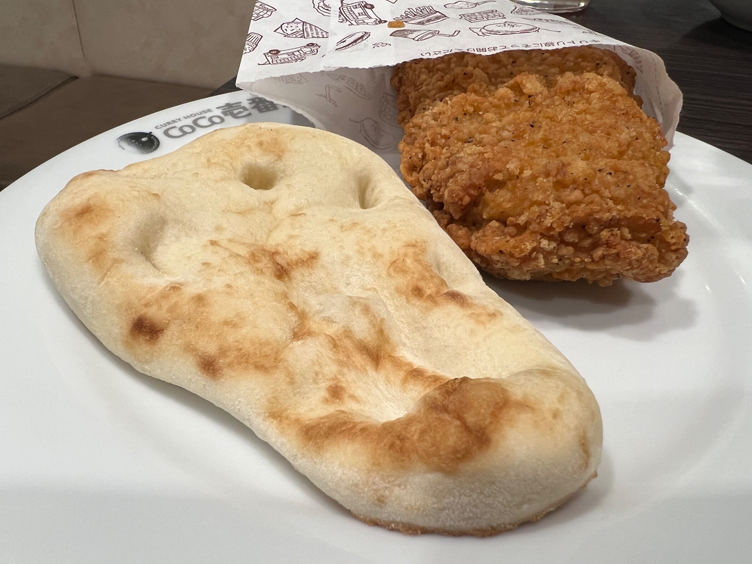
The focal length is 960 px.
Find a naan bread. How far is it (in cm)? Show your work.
Position in the image: (329, 326)
Opposite edges: (76, 177), (586, 480)
Apparent span = √((586 − 76)² + (480 − 177)²) = 593 px
Physical span ≈ 15.1 cm
Depth = focal length × physical span / apparent span = 960 × 15.1 / 593 = 24.4 cm
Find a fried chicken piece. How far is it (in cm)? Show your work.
Position in the image: (548, 180)
Opposite edges: (406, 133), (683, 226)
Apparent span = √((683 − 406)² + (226 − 133)²) = 292 px
Physical span ≈ 8.7 cm
Depth = focal length × physical span / apparent span = 960 × 8.7 / 292 = 28.6 cm
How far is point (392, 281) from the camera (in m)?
0.26
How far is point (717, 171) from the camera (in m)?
0.33
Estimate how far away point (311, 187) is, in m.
0.28
